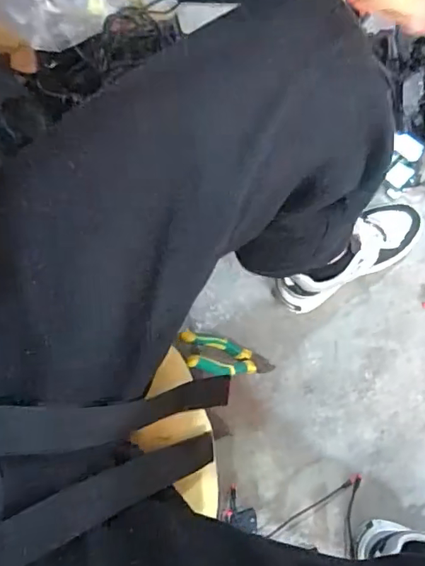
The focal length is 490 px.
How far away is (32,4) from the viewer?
808 mm

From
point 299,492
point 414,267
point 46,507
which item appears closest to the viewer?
point 46,507

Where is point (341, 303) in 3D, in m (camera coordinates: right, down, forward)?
(0.220, 0.036, 0.807)

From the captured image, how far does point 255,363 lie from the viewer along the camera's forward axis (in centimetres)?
75.8

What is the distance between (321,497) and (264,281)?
37.1cm

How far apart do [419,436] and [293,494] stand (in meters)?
0.221

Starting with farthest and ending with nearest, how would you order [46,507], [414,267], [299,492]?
[414,267]
[299,492]
[46,507]

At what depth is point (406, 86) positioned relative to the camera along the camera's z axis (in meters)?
0.834

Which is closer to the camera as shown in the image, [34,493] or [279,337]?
[34,493]

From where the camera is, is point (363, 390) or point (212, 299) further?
point (212, 299)

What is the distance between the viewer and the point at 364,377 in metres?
0.775

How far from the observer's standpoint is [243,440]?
779mm

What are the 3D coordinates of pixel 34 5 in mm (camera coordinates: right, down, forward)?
(-255, -406, 808)

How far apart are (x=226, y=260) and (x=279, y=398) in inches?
9.92

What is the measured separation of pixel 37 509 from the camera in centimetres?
33.9

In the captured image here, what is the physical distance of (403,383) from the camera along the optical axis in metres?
0.767

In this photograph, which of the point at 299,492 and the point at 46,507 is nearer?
the point at 46,507

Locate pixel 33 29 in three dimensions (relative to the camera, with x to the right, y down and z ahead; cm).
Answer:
(-26.3, -38.2, 82.8)

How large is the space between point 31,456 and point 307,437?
517 mm

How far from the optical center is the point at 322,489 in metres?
0.734

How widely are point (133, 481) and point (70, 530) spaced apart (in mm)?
60

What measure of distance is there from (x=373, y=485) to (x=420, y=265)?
0.375 m

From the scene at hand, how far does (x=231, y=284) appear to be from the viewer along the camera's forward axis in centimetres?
86.2
